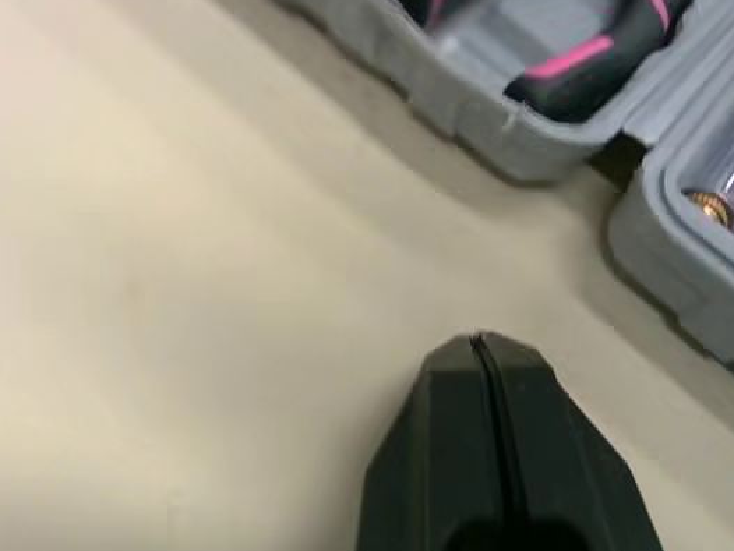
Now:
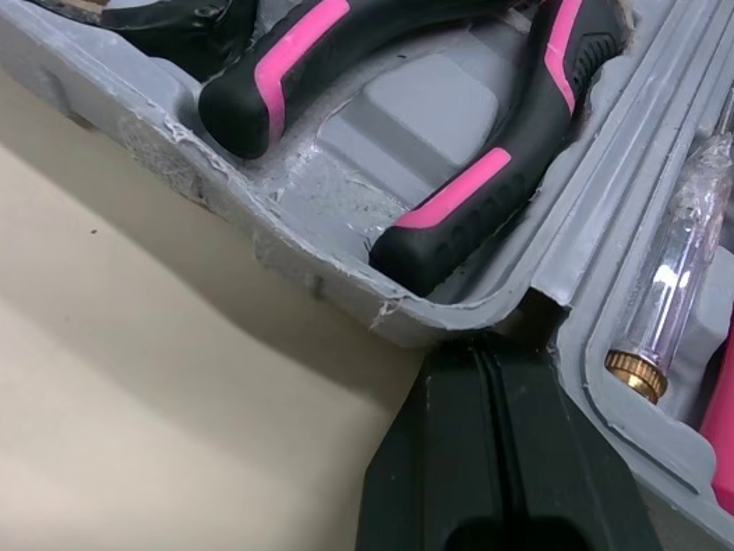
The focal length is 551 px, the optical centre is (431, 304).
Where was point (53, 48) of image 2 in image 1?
out of view
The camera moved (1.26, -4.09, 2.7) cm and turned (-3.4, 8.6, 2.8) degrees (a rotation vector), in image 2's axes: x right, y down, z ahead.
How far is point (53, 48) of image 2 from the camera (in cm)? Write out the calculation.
Same point in image 1: out of view, so can't triangulate
Depth ≈ 7.3 cm
